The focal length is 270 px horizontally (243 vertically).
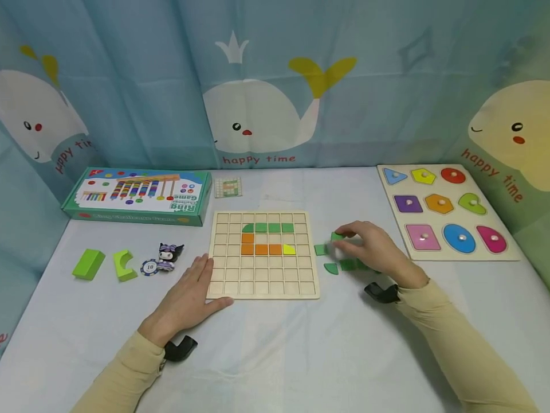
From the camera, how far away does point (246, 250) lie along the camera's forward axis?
1.904ft

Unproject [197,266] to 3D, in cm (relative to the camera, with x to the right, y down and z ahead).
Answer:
(-15.7, 13.4, 53.6)

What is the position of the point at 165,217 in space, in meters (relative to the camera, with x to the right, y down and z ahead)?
(-0.247, 0.028, 0.591)

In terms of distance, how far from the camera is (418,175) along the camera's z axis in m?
0.732

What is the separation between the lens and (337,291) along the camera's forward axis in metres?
0.541

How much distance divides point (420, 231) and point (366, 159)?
23.9 centimetres

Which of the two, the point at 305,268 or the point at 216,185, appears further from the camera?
the point at 216,185

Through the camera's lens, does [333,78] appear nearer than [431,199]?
Yes

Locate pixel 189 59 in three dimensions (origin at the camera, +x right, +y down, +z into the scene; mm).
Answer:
(-145, -275, 450)

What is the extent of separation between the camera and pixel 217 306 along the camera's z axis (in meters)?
0.491

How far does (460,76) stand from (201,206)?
23.07 inches

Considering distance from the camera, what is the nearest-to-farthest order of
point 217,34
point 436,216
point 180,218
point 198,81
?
point 217,34, point 198,81, point 180,218, point 436,216

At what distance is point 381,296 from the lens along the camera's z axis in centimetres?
49.4

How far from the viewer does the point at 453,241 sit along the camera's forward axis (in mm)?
615

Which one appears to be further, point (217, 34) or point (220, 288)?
point (220, 288)

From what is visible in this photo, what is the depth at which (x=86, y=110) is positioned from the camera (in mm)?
567

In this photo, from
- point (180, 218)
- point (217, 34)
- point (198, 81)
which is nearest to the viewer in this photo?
point (217, 34)

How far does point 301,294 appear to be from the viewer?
531mm

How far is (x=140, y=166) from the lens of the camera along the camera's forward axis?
70.1 centimetres

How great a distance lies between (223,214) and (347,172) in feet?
1.165

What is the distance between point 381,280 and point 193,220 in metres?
0.406

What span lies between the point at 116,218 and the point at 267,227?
0.347 meters

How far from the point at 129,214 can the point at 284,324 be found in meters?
0.415
